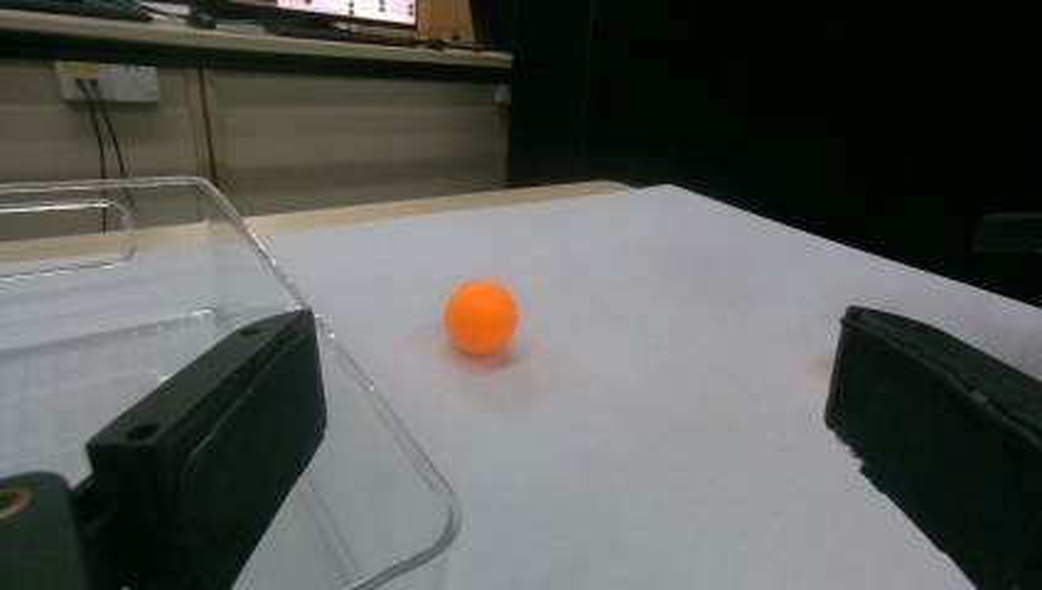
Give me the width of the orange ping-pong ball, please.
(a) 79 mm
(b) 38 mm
b

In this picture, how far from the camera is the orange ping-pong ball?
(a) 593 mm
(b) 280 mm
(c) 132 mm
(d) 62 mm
b

